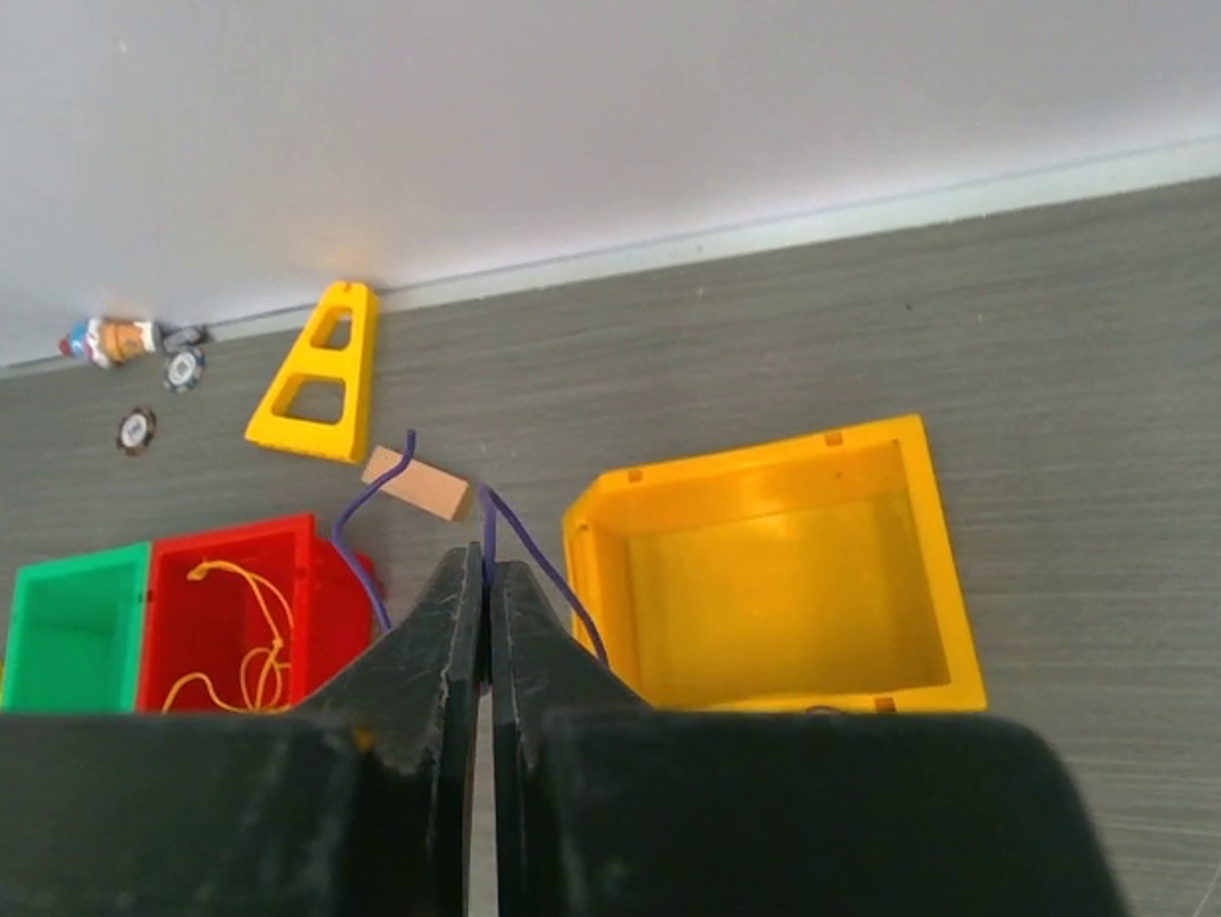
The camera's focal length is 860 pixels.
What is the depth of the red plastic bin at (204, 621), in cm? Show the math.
Actual span ≈ 13.1 cm
Edges: (147, 618), (368, 605)
Apparent span = √((368 - 147)² + (618 - 605)²) = 221 px
Distance from the camera = focal length × actual span / apparent span = 860 × 13.1 / 221 = 51.0 cm
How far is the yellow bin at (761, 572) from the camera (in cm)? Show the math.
Actual span ≈ 16.4 cm
Edges: (598, 627), (952, 561)
Apparent span = √((952 - 598)² + (627 - 561)²) = 360 px
Distance from the camera = focal length × actual span / apparent span = 860 × 16.4 / 360 = 39.2 cm
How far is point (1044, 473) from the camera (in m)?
0.394
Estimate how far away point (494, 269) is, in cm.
57.1
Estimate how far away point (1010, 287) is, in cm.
42.4
